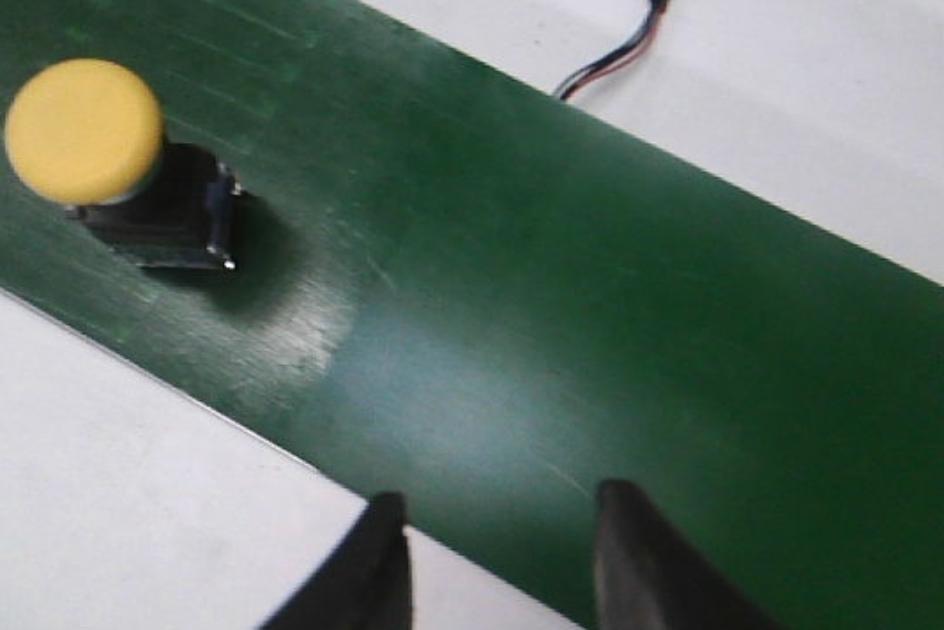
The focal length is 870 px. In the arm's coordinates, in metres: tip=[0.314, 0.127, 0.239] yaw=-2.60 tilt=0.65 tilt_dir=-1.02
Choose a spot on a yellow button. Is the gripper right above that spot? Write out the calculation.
Yellow button: pixel (85, 117)
Spot straight below the gripper: (524, 572)
Offset right in the picture ≈ -0.104 m
Offset up in the picture ≈ 0.107 m
Picture right, in the arm's axes = (cos(yaw), sin(yaw)) = (cos(-2.60), sin(-2.60)) = (-0.857, -0.516)
Picture up, in the arm's axes = (-sin(yaw), cos(yaw)) = (0.516, -0.857)
Move = offset right × picture right + offset up × picture up = -0.104 × (-0.857, -0.516) + 0.107 × (0.516, -0.857) = (0.144, -0.038) m
New position = tip + move = (0.314, 0.127) + (0.144, -0.038) = (0.458, 0.089) m
Length of the move = √(0.144² + (-0.038)²) = 0.149 m
Lined up (within 0.02 m)? 0.149 ≥ 0.02, so no
